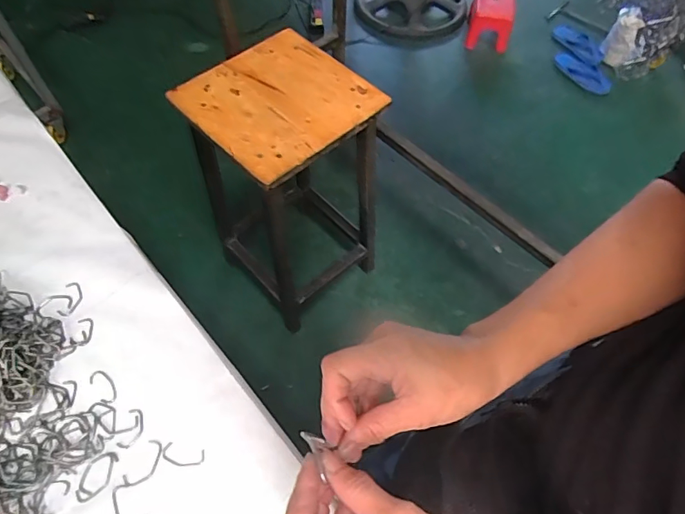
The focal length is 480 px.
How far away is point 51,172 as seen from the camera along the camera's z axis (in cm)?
56.0

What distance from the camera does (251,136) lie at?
82.2cm

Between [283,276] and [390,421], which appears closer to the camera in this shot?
[390,421]

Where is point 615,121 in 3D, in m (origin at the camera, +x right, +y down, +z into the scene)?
(1.053, -0.522, 1.820)

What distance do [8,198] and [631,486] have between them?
0.639m

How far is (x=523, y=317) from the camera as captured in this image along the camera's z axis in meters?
0.309

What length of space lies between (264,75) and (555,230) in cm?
128.0

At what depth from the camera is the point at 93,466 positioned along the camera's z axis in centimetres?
40.3

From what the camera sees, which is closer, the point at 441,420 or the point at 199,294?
the point at 441,420

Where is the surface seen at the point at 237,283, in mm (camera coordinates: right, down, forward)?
(-320, 79, 1458)

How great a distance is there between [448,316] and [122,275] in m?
1.063

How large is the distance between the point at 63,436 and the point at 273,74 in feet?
2.368

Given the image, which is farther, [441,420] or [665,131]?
[665,131]

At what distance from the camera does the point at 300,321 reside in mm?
1364

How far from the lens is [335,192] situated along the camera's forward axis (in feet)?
5.141

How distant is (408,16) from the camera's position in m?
2.003

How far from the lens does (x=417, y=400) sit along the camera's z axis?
0.284 m

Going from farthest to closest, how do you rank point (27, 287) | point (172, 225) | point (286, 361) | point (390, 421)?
point (172, 225), point (286, 361), point (27, 287), point (390, 421)

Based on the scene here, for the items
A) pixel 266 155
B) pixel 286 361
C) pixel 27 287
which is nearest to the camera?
pixel 27 287

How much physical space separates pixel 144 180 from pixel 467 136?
117.1 centimetres

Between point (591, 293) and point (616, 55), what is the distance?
6.851 feet

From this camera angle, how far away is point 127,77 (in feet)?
5.689

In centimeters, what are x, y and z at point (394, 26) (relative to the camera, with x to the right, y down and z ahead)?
(22.1, -98.0, 202.1)
